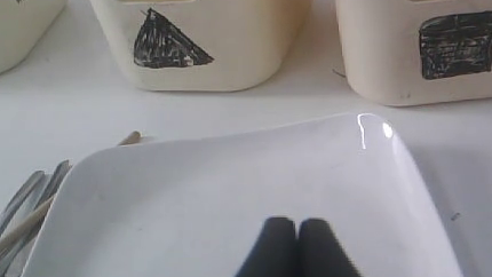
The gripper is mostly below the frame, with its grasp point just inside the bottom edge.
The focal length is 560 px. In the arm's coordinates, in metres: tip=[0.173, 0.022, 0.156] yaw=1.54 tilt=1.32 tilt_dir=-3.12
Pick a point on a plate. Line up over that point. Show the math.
Plate: pixel (214, 221)
Spot straight below the gripper: below the picture
Error right in the picture ≈ -0.069 m
Error up in the picture ≈ 0.154 m
Picture right, in the arm's axes = (cos(yaw), sin(yaw)) = (cos(1.54), sin(1.54)) = (0.031, 1.000)
Picture up, in the arm's axes = (-sin(yaw), cos(yaw)) = (-1.000, 0.031)
Move = error right × picture right + error up × picture up = -0.069 × (0.031, 1.000) + 0.154 × (-1.000, 0.031) = (-0.156, -0.064) m
New position = tip + move = (0.173, 0.022) + (-0.156, -0.064) = (0.017, -0.042) m
Distance to move = √((-0.156)² + (-0.064)²) = 0.169 m
Lined up before the move (within 0.02 m)? 0.169 ≥ 0.02, so no
